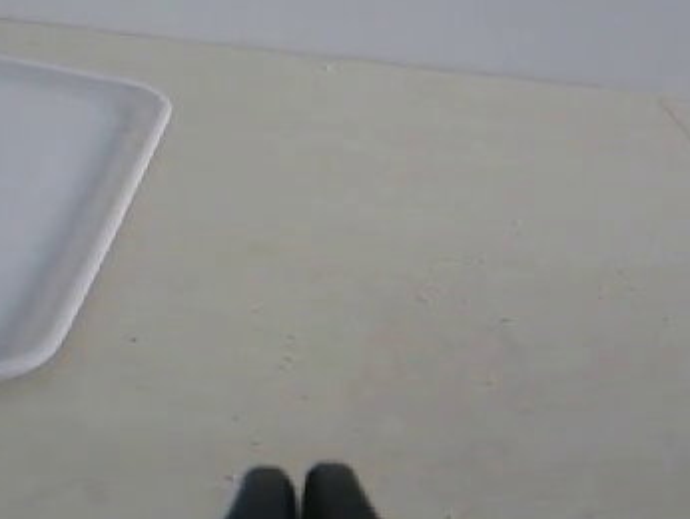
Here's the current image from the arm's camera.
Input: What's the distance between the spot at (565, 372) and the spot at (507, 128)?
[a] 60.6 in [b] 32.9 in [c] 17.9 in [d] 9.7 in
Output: [d] 9.7 in
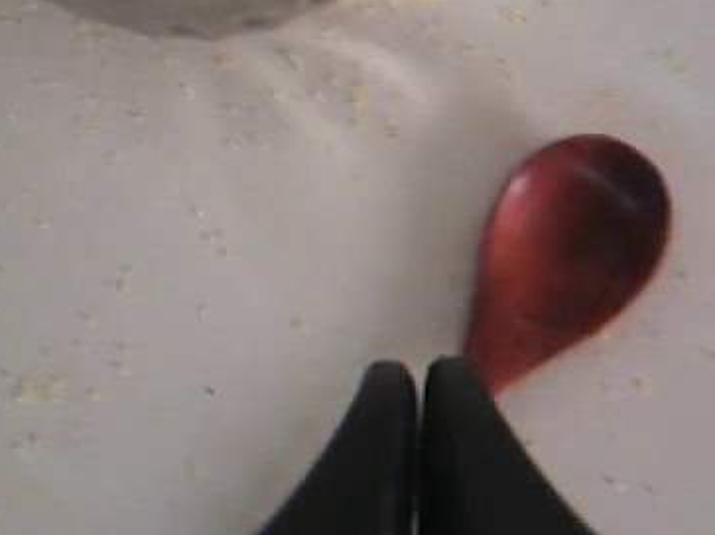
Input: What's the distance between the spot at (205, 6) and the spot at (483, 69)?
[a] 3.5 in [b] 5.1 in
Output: [a] 3.5 in
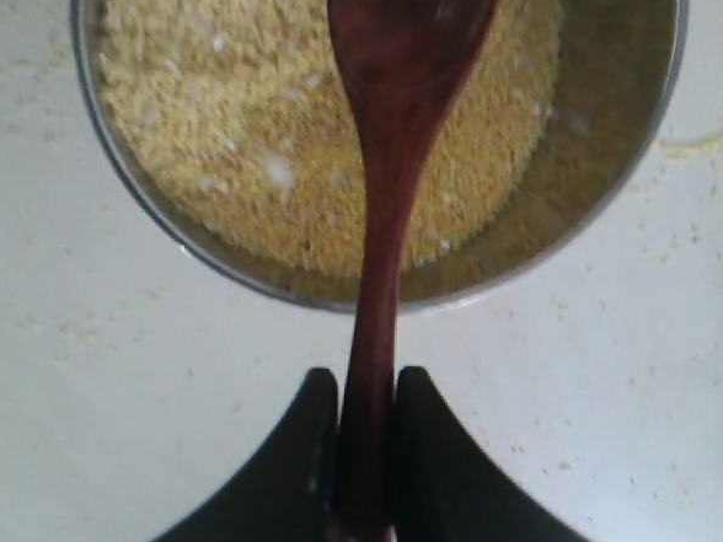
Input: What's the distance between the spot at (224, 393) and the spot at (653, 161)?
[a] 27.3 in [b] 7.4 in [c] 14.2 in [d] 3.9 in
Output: [b] 7.4 in
